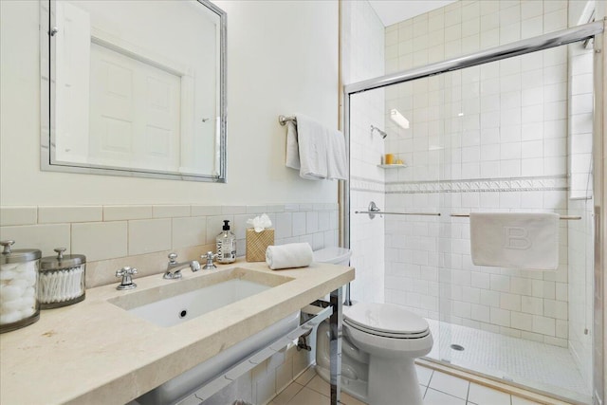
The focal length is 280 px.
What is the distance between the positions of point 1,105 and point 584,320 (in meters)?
2.63

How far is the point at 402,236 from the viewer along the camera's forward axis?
228 centimetres

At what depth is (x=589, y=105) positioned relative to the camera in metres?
1.57

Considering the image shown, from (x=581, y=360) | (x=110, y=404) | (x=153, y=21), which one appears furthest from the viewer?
(x=581, y=360)

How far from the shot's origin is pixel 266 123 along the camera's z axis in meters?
1.36

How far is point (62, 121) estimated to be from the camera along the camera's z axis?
28.9 inches

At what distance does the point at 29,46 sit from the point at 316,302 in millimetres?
1075

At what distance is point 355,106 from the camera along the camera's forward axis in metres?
2.15

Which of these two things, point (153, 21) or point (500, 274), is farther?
point (500, 274)

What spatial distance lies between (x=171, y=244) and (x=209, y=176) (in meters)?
0.30

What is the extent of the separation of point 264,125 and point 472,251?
4.62 feet

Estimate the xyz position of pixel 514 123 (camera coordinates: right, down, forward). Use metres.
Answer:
(1.57, -0.58, 2.07)

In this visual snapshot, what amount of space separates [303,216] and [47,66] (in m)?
1.18

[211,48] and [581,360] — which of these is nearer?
[211,48]

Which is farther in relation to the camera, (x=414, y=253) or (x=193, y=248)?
(x=414, y=253)

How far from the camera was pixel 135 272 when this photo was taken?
771mm

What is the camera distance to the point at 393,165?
2346mm

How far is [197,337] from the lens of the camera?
0.48 meters

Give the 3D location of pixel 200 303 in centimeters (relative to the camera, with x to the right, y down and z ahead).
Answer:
(-32, 32, 88)

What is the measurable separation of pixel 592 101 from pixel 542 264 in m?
0.89

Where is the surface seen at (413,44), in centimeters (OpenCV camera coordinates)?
(105, -151, 266)

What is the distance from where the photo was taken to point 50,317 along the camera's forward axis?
0.55 metres

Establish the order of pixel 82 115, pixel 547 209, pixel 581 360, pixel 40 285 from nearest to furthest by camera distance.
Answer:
pixel 40 285 → pixel 82 115 → pixel 581 360 → pixel 547 209
